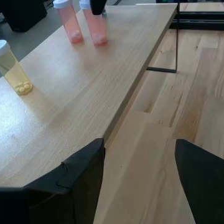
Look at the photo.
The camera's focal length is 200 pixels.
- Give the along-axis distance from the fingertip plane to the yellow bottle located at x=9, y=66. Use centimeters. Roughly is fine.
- 13 centimeters
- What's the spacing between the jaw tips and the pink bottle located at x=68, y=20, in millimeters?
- 265 millimeters
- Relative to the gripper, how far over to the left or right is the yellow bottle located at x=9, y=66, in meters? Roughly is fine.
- Left by 0.14 meters
